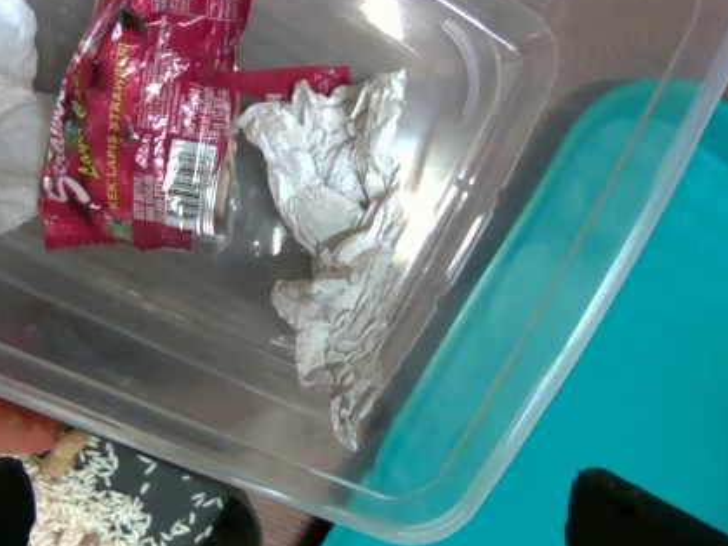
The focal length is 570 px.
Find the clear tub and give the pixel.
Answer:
(562, 82)

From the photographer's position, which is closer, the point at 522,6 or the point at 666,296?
the point at 522,6

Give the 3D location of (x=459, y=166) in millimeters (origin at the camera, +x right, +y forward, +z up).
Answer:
(40, 246, 45)

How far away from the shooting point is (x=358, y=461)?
0.26 m

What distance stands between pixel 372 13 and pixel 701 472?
28.1 cm

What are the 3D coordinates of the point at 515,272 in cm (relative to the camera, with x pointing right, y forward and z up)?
(6.3, 24.8, 0.0)

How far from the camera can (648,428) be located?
0.975ft

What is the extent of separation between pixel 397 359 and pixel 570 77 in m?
0.14

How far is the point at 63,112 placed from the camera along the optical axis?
17.5 cm

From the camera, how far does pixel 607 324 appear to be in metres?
0.28

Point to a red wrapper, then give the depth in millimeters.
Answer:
(153, 117), 195 millimeters

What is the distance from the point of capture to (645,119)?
0.16 meters

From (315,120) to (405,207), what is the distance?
56 millimetres

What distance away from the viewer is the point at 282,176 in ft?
0.67

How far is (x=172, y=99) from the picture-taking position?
0.645ft

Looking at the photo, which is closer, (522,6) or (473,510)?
(473,510)

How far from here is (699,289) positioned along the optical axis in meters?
0.29

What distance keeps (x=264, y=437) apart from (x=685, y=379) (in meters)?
0.21

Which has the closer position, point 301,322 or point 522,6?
point 301,322
